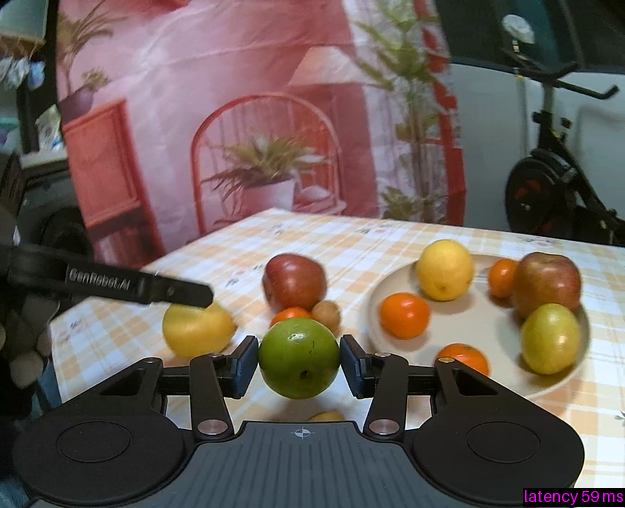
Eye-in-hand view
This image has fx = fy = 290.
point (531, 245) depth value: 12.5 inches
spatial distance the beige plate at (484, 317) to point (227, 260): 14.5 inches
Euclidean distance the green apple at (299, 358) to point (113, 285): 3.9 inches
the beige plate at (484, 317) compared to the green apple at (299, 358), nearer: the green apple
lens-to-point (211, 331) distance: 8.8 inches
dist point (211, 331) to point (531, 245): 16.5 inches
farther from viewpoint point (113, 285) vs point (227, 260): point (227, 260)
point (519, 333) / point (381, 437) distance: 8.0 inches
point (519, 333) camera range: 7.1 inches
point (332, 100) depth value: 27.5 inches
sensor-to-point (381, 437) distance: 2.1 inches
